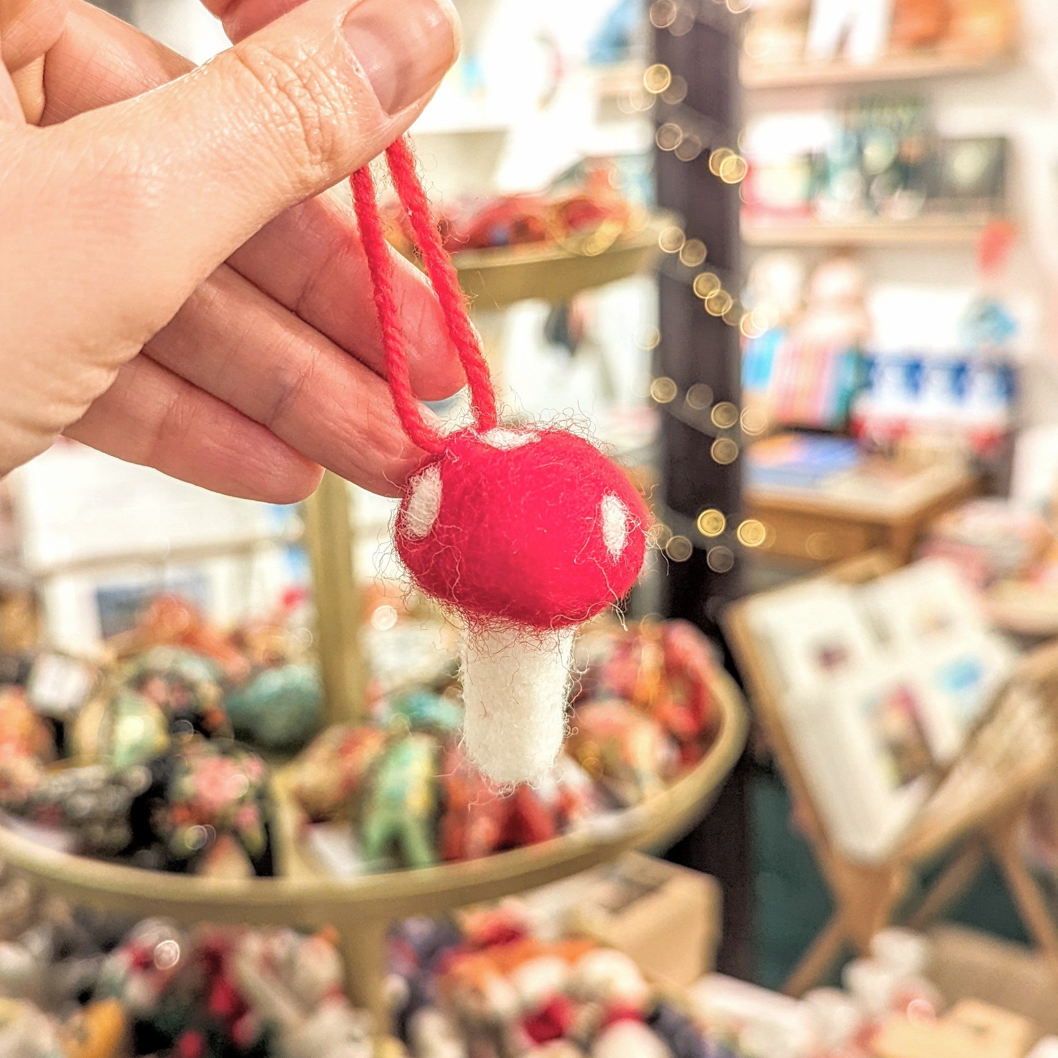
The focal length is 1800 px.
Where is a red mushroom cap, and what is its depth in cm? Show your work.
Position in the image: (523, 527)
Edges: (396, 515), (645, 541)
Apparent size = sqrt((645 - 396)**2 + (541 - 515)**2) = 250 px
Actual size ~ 3.9 cm
Distance from the camera = focal length * actual size / apparent size = 1800 * 3.9 / 250 = 28.1 cm
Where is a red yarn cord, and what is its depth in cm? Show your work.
Position in the image: (443, 280)
Edges: (394, 142), (492, 427)
Apparent size = sqrt((492 - 394)**2 + (427 - 142)**2) = 301 px
Actual size ~ 4.8 cm
Distance from the camera = focal length * actual size / apparent size = 1800 * 4.8 / 301 = 28.7 cm
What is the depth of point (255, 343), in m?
0.32
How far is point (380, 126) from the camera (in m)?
0.28
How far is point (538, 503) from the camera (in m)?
0.28
